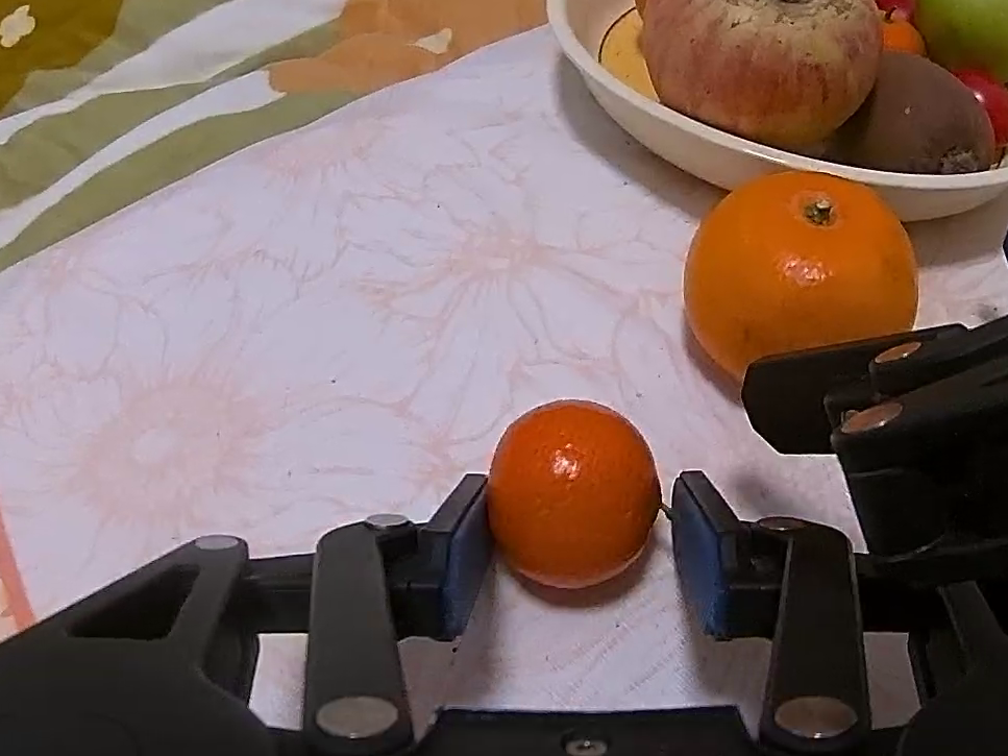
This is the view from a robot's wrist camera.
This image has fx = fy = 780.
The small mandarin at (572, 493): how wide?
0.032 meters

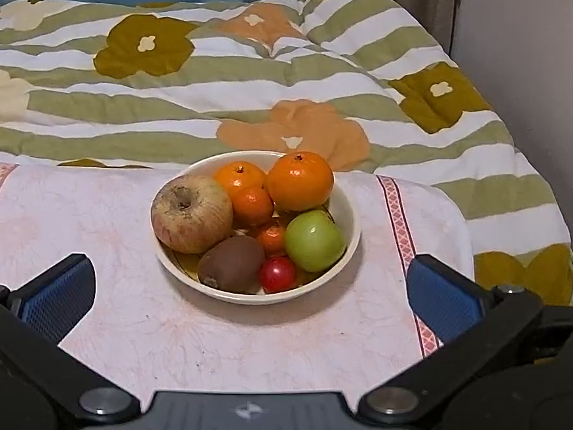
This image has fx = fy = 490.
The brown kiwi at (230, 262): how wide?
0.052 meters

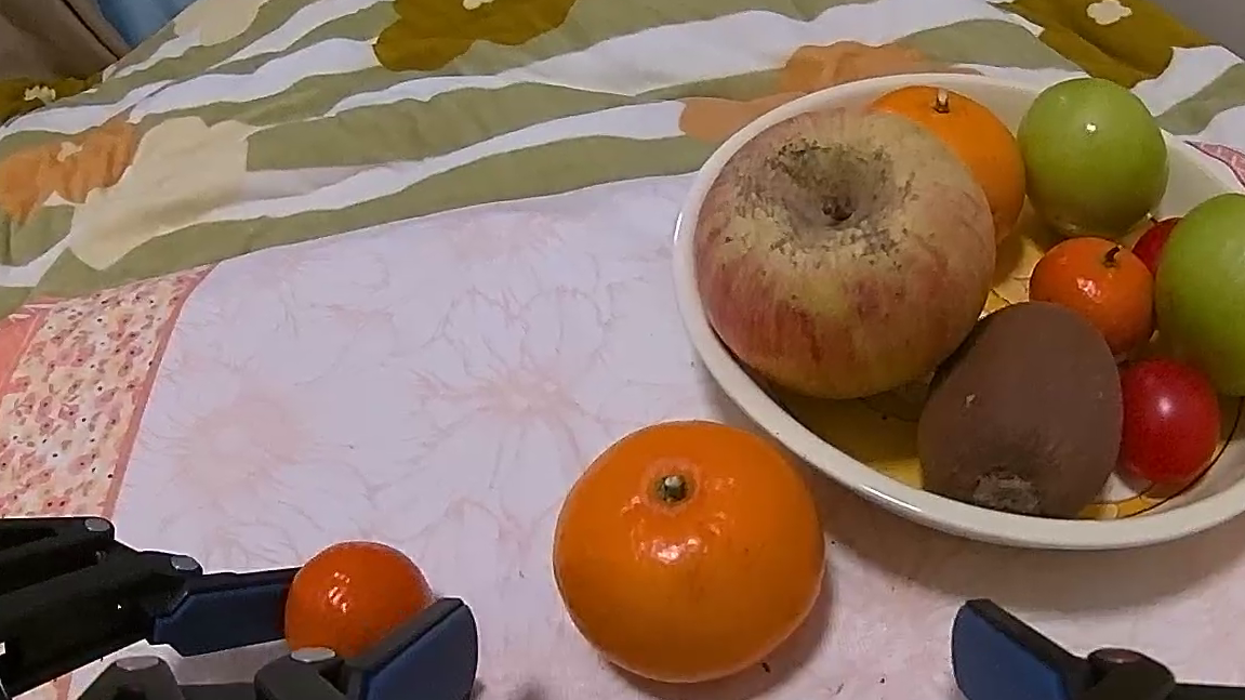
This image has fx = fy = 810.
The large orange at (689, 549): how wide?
0.057 meters

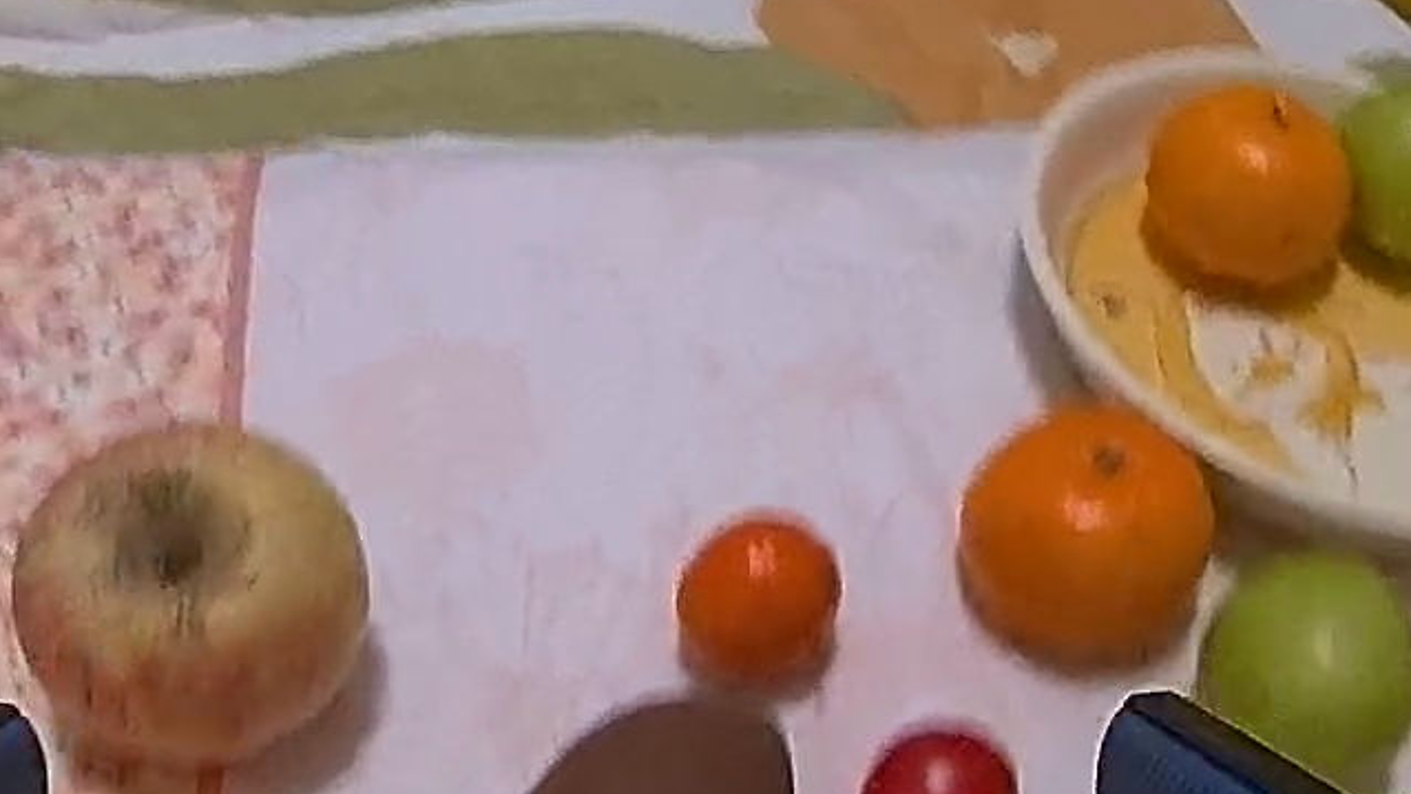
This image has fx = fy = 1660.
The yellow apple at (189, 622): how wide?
0.072 meters

